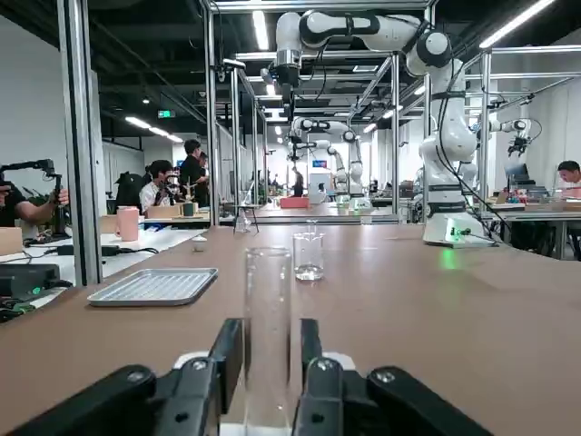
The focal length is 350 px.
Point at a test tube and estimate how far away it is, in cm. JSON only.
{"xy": [268, 337], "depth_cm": 13.3}
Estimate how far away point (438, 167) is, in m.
1.234
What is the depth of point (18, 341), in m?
0.486
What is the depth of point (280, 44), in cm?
128.7
